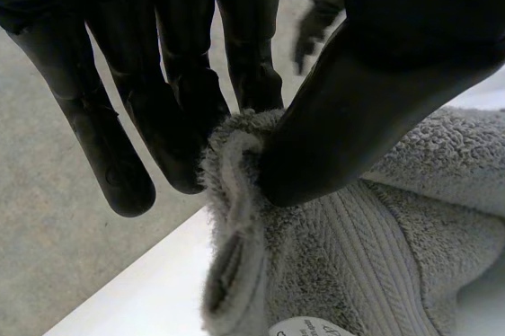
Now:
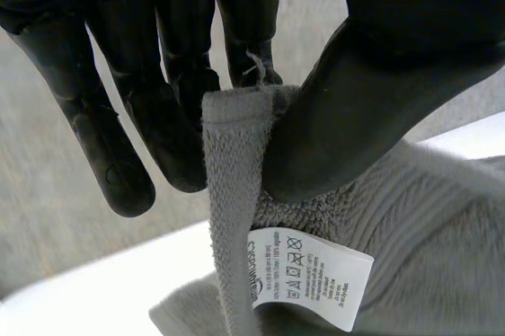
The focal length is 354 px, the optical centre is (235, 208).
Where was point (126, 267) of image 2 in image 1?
[87, 319]
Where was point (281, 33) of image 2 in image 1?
hidden
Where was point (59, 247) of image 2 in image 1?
[21, 322]
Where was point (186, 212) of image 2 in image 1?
[128, 250]
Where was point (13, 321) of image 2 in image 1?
out of view
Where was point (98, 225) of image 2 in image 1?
[50, 289]
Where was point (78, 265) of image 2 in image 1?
[45, 331]
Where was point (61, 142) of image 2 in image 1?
out of view
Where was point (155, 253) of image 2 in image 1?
[110, 298]
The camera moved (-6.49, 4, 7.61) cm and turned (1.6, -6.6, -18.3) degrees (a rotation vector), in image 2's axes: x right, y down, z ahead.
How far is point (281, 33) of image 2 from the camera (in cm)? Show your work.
Match in image 1: hidden, so can't triangulate
Depth ≈ 68.3 cm
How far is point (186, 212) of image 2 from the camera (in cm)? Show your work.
Match in image 1: (128, 250)
Lens distortion: small
With the camera's turn undone = (128, 250) rotated by (-1.6, 6.6, 18.3) degrees = (161, 230)
Shift in x = 161 - 186 = -25 px
Pixels from centre = 161 - 235 = -74 px
Depth = (focal length × move right - pixels from centre × move ahead) / shift = (354 × (-6.49) - (-74) × 7.61) / (-25) = (-2297.46 - (-563.14)) / (-25) = -1734.32 / (-25) = 69.4 cm
